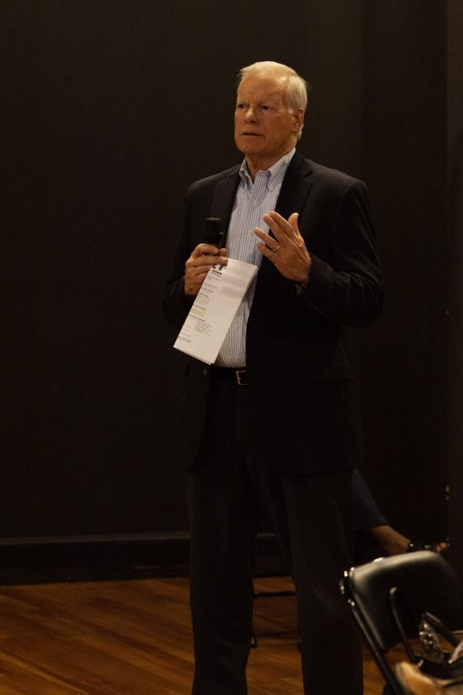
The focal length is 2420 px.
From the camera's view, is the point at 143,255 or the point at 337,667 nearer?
the point at 337,667

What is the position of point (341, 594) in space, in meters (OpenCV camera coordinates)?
(0.29, 0.66, 6.46)

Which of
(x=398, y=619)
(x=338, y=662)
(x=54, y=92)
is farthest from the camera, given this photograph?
(x=54, y=92)

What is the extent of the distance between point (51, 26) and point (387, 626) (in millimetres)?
7206

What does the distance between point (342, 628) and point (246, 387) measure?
0.69 metres

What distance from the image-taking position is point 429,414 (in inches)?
387

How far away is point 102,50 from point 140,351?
147 centimetres

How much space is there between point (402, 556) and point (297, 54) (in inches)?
284

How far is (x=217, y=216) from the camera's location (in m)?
6.66

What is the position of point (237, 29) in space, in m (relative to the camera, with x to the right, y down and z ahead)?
(0.03, -1.56, 11.86)

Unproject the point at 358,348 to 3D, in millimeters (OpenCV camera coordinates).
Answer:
(627, 4, 11971)

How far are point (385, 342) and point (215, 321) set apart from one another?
13.6ft

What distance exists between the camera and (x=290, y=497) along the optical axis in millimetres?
6423

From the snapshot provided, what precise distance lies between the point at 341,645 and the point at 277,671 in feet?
7.43

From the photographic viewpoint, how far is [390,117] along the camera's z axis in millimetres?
10051

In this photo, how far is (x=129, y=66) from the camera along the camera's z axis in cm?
1170

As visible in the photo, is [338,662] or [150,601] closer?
[338,662]

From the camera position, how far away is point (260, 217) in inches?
260

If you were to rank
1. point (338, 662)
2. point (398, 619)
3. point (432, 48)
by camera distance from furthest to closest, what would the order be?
1. point (432, 48)
2. point (338, 662)
3. point (398, 619)

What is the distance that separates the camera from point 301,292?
6.23 m

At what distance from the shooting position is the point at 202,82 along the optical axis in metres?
11.8

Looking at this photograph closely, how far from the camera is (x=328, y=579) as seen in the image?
6429 millimetres

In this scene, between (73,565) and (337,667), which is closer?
(337,667)
